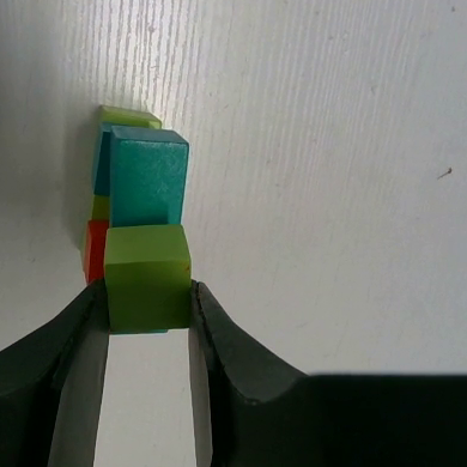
The teal cube at (150, 158) would fall on which page of a book spread, left or right, if the image is printed mirrored?
right
Suppose the image is a map with north at the top. Is the teal cube at (150, 158) north of the lime-green bottom block at (147, 260)?
yes
